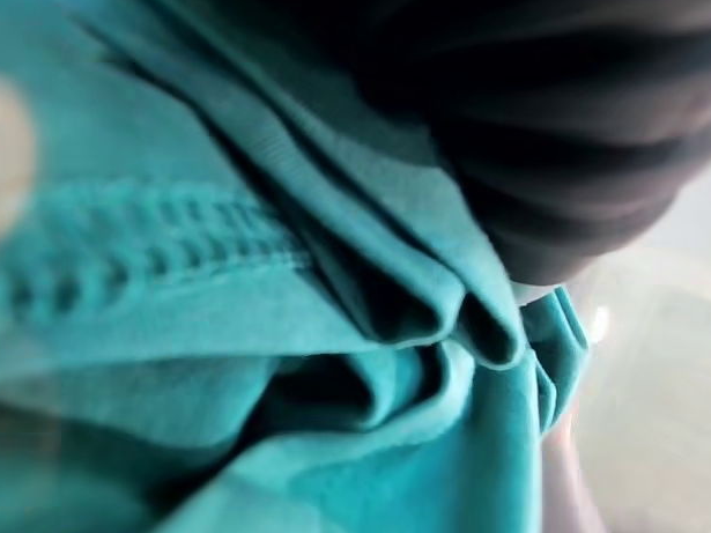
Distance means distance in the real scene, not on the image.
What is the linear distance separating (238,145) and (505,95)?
0.048m

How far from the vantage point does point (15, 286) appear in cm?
4.9

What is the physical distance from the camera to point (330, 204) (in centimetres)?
6.8

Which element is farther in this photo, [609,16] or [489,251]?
[489,251]

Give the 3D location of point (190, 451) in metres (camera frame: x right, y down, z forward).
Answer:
(-0.028, 0.032, 0.061)

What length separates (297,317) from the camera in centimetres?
6.7

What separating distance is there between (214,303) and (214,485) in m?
0.033

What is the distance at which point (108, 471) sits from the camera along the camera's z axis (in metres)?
0.057

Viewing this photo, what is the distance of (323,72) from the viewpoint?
0.231ft

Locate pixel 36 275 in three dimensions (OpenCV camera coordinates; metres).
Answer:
(-0.043, 0.001, 0.050)

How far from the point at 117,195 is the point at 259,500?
0.191 feet

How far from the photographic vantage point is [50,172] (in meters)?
0.056

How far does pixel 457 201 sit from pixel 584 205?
0.025 meters

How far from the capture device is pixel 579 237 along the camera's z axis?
78 mm

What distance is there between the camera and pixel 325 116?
7.0 centimetres

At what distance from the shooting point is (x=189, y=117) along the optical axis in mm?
69

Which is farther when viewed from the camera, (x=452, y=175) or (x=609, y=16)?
(x=452, y=175)

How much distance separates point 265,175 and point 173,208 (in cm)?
1.7

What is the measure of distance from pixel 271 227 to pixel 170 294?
0.070 feet

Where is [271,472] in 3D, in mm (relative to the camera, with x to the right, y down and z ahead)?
(-16, 40, 69)
